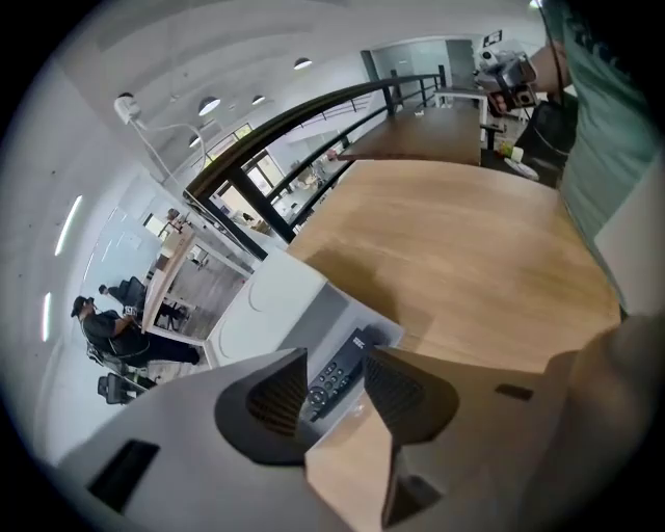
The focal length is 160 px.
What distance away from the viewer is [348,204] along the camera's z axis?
406 millimetres

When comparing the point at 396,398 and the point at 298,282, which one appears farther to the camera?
the point at 298,282

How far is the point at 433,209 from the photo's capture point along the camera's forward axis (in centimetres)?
29.5

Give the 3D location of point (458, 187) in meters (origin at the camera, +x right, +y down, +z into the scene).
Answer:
(0.300, -0.199, 0.299)

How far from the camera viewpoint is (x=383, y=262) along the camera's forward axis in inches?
11.09

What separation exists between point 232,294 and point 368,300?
2.04 metres

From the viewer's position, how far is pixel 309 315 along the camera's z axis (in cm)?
21.8

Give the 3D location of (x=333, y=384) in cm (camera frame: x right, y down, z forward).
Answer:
(-0.4, 16.3, 19.0)

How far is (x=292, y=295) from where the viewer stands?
0.22m

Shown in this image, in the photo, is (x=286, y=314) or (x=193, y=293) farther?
(x=193, y=293)

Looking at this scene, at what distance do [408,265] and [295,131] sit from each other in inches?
301.60

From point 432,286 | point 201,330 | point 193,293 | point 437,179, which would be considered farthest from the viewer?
point 193,293

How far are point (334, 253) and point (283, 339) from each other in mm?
204

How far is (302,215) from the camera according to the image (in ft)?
2.53

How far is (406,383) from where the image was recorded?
0.06 meters

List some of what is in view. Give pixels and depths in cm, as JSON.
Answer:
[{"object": "remote", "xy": [340, 375], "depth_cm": 19.3}]

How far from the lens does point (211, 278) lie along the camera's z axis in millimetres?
2188

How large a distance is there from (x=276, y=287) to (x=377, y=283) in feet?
0.56
